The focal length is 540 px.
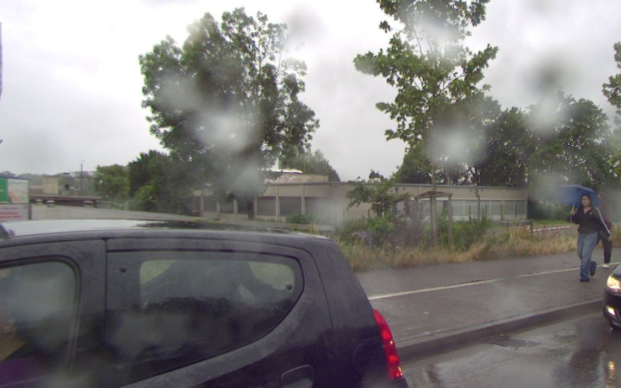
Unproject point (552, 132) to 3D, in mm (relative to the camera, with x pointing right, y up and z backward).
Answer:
(28932, 7146, -62124)

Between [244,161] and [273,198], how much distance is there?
75.2 ft

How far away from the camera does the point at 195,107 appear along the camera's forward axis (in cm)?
3474

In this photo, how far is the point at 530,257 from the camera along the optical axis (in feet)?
41.6

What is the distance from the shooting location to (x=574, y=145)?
60035 millimetres

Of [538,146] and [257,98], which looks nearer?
[257,98]

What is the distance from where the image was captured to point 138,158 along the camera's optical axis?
6544 centimetres

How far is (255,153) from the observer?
42187 millimetres

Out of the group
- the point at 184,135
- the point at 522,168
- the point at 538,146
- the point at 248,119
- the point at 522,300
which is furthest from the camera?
the point at 522,168

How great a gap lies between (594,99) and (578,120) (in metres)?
3.89

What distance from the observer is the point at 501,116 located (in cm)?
7451

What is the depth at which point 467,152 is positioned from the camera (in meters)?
72.5

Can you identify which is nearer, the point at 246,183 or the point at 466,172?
the point at 246,183

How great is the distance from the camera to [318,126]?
38586 mm

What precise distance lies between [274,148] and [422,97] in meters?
25.1

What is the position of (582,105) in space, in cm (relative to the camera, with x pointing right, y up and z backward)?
(3193, 1006, -6076)

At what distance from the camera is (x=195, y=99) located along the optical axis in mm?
33256

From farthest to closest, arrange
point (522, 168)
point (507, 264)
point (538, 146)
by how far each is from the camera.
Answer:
1. point (522, 168)
2. point (538, 146)
3. point (507, 264)

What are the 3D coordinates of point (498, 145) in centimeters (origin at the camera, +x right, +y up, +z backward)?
(2550, 634, -7118)

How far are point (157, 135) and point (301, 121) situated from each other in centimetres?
950

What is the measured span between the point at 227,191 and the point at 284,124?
7109mm

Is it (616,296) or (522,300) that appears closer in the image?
(616,296)

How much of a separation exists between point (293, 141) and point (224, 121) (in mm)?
7407
